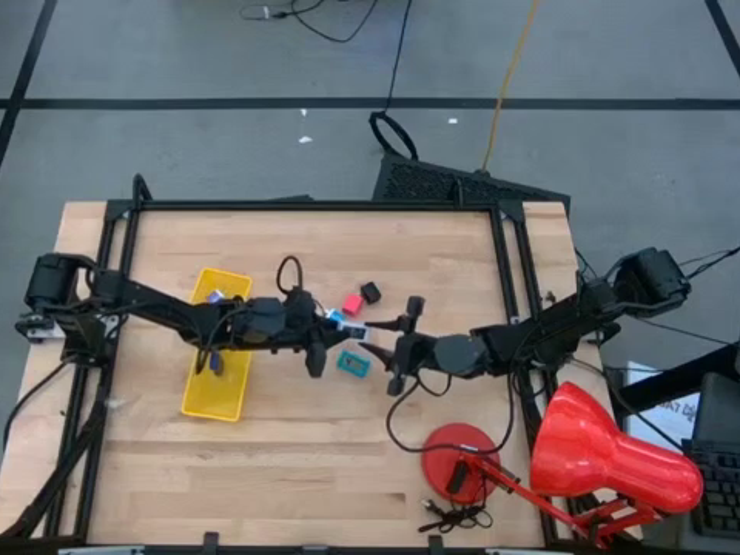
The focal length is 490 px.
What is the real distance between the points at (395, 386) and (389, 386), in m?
0.01
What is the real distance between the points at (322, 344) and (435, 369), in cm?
20.1
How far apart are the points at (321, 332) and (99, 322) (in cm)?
41.5
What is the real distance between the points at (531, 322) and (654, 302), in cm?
16.4
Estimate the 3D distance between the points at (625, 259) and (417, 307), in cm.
31.3
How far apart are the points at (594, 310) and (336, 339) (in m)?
0.41
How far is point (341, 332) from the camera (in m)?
0.89
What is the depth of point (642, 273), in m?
0.69
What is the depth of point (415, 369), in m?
0.80
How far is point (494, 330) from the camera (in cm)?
81.8
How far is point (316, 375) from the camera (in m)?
0.82
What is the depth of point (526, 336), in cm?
77.9
